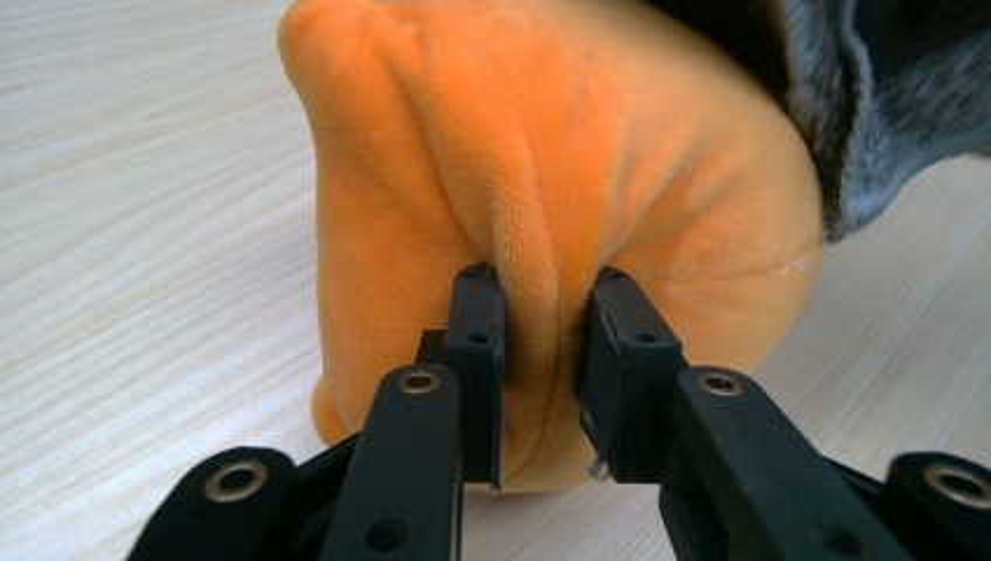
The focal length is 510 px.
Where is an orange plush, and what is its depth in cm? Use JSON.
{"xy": [552, 143], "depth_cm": 10.3}
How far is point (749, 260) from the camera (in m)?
0.116
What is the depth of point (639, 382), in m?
0.075
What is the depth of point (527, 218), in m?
0.087
